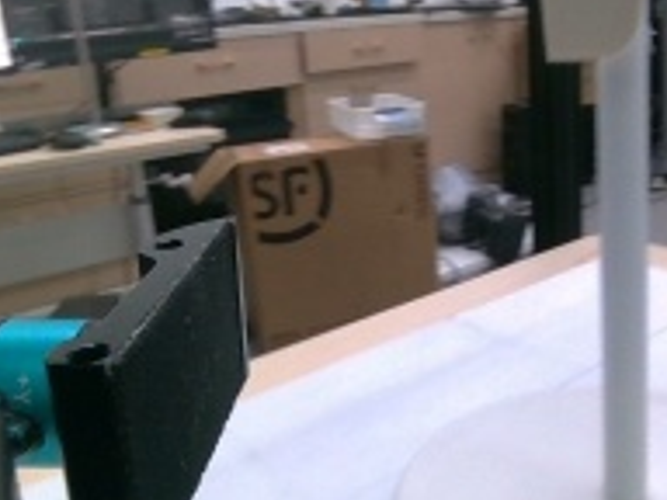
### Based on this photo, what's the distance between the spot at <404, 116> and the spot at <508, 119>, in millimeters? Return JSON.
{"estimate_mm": 1449}

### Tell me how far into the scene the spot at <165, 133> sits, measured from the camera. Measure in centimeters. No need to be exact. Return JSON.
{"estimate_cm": 166}

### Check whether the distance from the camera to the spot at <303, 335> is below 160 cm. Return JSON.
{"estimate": false}

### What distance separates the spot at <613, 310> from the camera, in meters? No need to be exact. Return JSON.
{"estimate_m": 0.30}

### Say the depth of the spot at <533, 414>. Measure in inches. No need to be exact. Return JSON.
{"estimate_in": 16}

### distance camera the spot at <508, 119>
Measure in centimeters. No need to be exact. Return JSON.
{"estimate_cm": 327}

